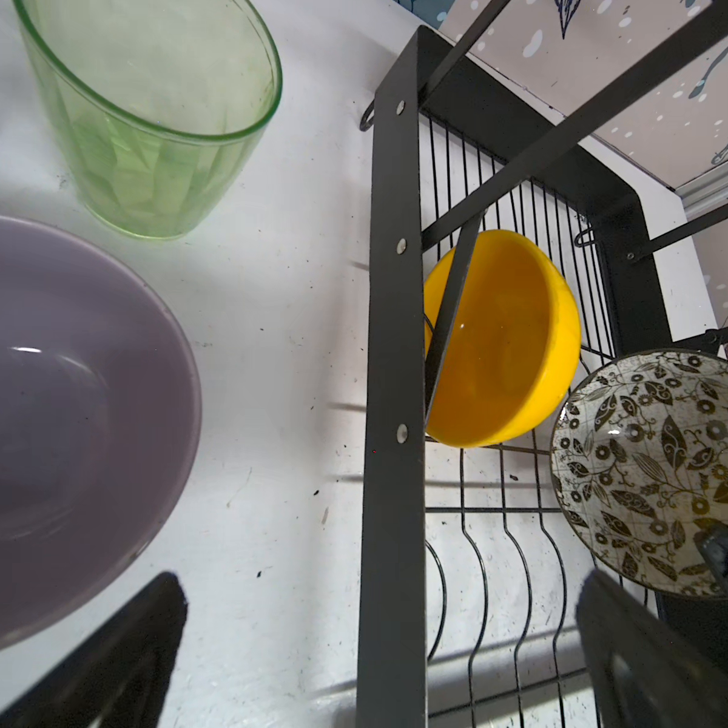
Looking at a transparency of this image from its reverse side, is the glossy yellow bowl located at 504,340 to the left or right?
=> left
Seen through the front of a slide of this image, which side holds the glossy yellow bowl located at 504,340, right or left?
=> right
